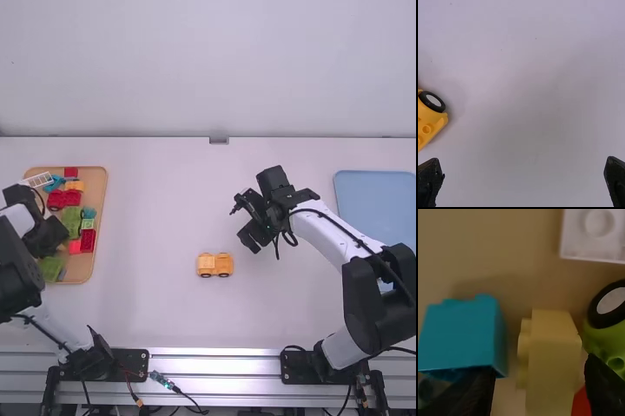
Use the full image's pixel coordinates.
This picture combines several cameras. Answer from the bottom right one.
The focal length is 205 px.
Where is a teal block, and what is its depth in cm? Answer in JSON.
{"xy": [460, 335], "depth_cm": 8.2}
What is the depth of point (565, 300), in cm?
10.7
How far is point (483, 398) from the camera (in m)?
0.08
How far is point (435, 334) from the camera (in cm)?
8.2
